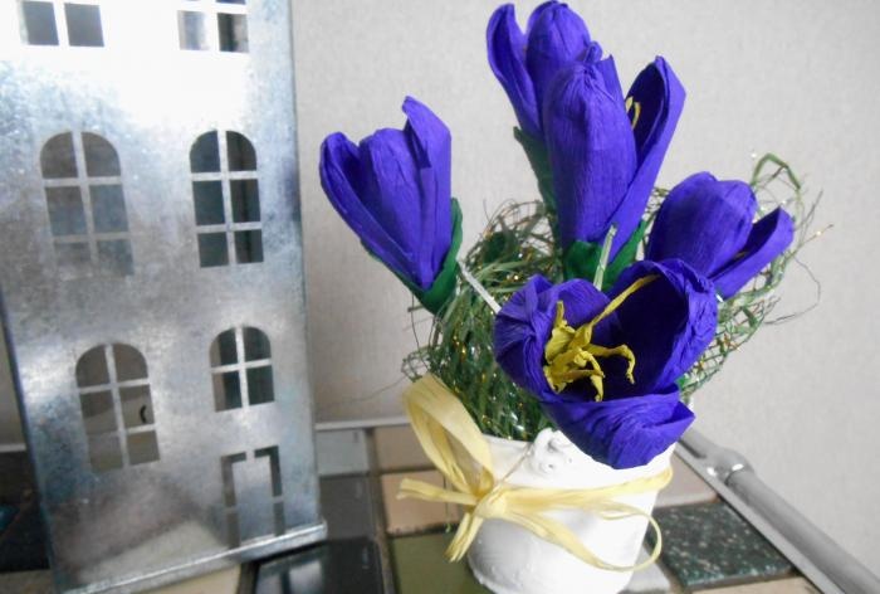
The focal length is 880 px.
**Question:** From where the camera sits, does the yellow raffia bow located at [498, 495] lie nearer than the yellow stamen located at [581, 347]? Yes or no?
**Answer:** no

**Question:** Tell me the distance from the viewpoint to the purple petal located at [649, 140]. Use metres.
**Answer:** about 0.249 metres

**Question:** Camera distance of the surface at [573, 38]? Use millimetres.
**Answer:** about 268 millimetres

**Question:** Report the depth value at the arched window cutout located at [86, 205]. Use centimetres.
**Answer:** about 25.8 centimetres

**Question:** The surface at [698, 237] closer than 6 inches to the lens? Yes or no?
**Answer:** no

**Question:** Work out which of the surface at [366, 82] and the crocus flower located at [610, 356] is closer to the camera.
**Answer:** the crocus flower located at [610, 356]

